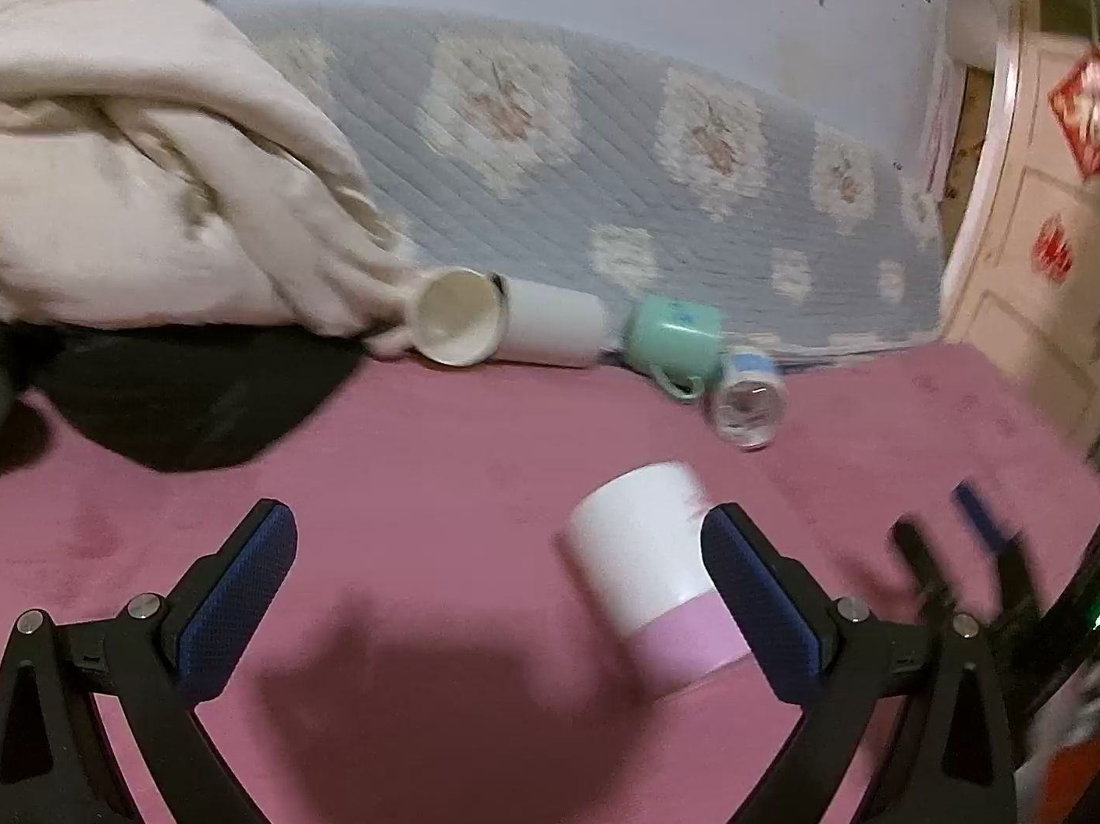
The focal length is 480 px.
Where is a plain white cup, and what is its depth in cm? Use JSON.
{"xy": [551, 324], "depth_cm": 42.8}
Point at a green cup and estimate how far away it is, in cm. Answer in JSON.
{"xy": [673, 342], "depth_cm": 45.1}
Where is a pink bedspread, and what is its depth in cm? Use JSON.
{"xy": [425, 694], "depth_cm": 17.4}
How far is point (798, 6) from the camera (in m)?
0.511
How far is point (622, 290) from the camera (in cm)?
56.6
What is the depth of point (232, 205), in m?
0.263
